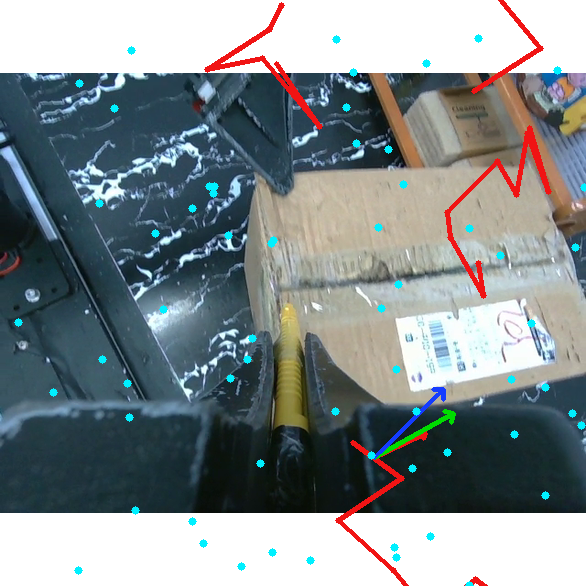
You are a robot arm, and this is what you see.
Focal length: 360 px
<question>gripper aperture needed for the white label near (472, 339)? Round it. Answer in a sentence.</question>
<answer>The physical width of the white label near (472, 339) comes out to 5 cm.</answer>
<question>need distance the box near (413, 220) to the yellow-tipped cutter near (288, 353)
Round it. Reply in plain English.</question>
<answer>Straight-line distance, the box near (413, 220) to the yellow-tipped cutter near (288, 353): 20 cm.</answer>
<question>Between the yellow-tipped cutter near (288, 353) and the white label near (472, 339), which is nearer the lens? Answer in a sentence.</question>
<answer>Comparing the white label near (472, 339) with the yellow-tipped cutter near (288, 353), the nearer to the camera is the yellow-tipped cutter.</answer>
